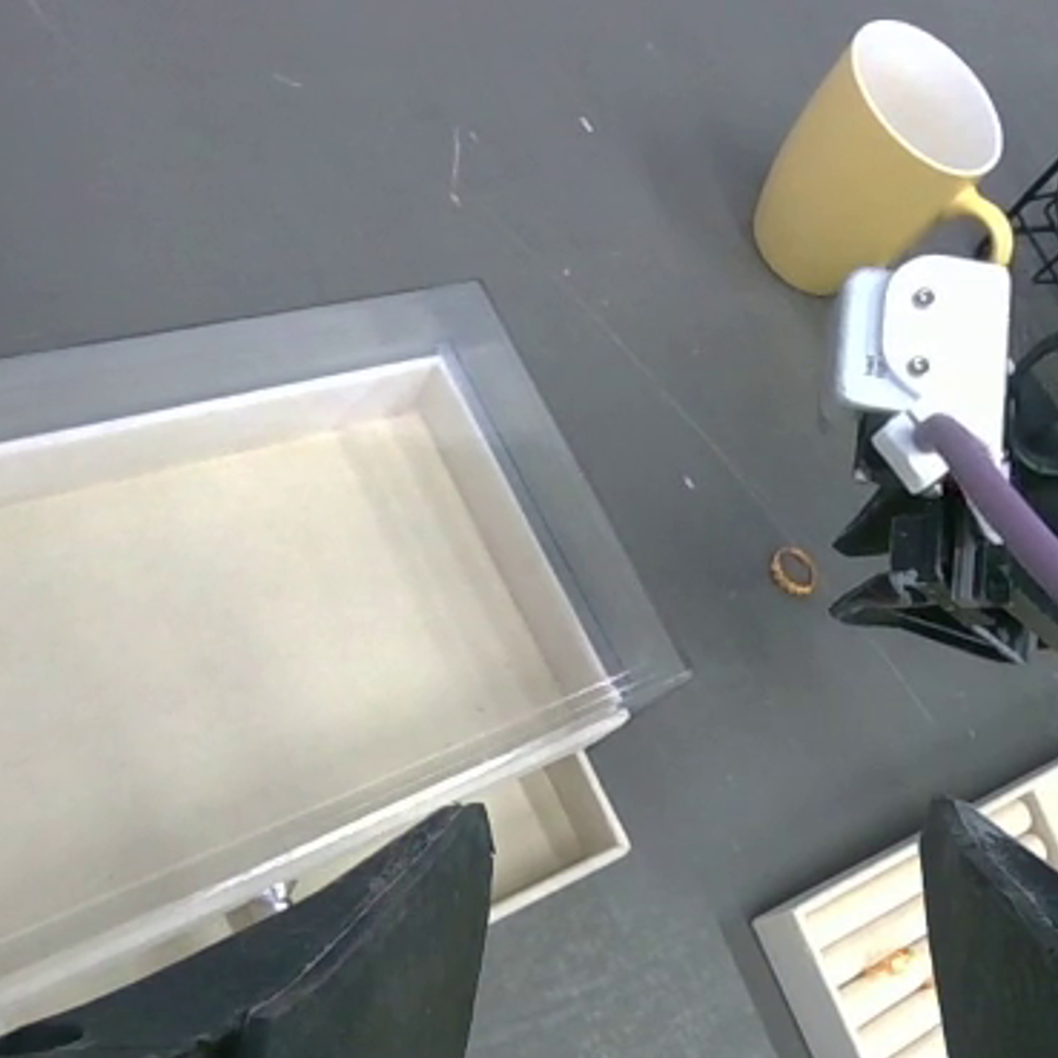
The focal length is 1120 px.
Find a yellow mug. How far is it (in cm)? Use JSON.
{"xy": [824, 219], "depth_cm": 50.8}
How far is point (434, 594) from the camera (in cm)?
35.5
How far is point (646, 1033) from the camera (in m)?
0.388
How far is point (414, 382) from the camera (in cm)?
33.8
